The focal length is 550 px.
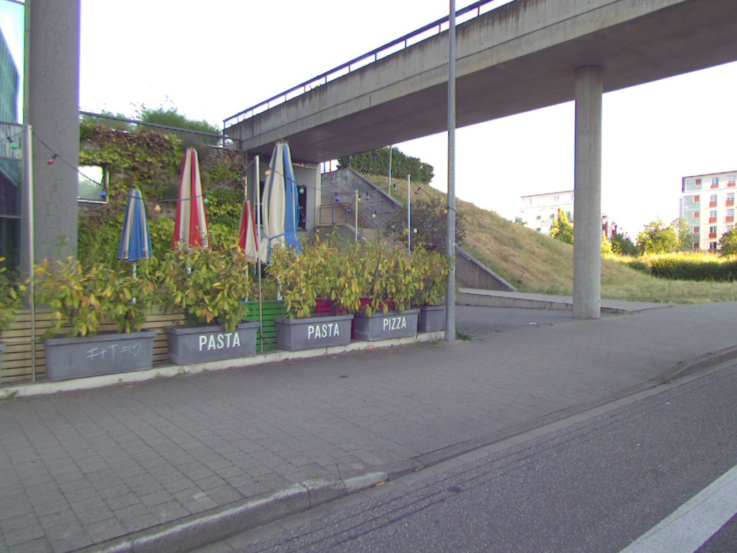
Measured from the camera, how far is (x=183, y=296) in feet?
21.7

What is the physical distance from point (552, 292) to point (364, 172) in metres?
13.1

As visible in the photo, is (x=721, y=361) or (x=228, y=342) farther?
(x=721, y=361)

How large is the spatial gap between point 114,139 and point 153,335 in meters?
14.4

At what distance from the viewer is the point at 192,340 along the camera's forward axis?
655 cm

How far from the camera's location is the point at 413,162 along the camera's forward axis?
100 ft

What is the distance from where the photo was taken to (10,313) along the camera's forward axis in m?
5.59

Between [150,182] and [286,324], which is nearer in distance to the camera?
[286,324]

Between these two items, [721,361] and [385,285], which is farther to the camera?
[385,285]

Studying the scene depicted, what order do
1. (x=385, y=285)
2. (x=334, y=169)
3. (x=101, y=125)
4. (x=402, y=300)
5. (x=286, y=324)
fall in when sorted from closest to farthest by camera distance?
(x=286, y=324) < (x=402, y=300) < (x=385, y=285) < (x=101, y=125) < (x=334, y=169)

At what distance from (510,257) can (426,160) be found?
1029 cm

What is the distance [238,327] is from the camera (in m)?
6.88

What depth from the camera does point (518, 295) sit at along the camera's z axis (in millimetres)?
17127

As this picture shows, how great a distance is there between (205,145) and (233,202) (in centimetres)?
229

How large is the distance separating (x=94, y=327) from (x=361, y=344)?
361cm

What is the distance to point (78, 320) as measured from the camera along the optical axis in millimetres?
5854

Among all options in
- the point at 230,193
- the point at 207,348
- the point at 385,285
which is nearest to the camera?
the point at 207,348

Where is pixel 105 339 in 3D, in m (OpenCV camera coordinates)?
(-2.75, 0.63, 5.96)

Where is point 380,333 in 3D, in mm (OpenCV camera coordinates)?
(196, 813, 8254)

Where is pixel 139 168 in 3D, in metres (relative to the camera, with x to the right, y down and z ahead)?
(-7.86, -3.58, 19.21)

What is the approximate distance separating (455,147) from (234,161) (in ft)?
47.4

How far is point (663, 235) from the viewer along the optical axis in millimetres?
67766

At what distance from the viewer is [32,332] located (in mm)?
5865
